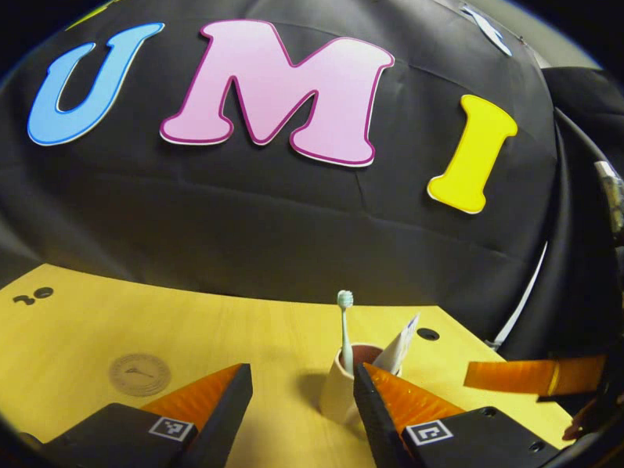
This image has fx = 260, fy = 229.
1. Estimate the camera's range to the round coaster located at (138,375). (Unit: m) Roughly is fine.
Approximately 0.23 metres.
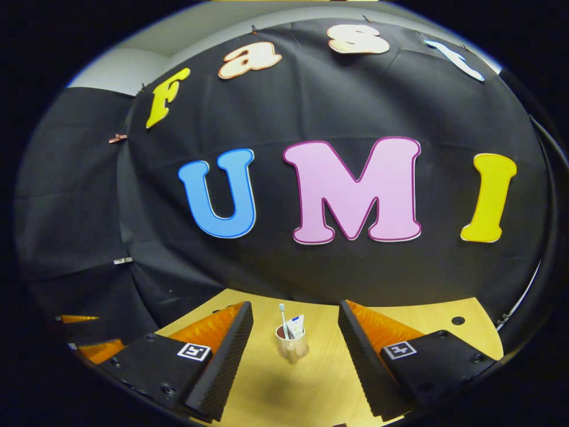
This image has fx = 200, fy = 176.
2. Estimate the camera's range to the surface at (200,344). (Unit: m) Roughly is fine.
Approximately 0.07 metres.
